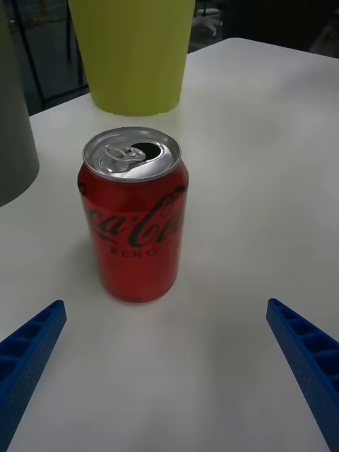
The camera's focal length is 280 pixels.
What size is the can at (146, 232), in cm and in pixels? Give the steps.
Real span ≈ 12.9 cm
Opposite edges: (120, 128), (162, 295)
Span in pixels = √((162 − 120)² + (295 − 128)²) = 172 px
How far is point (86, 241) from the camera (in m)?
0.270
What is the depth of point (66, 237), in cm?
27.2
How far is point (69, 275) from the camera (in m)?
0.243
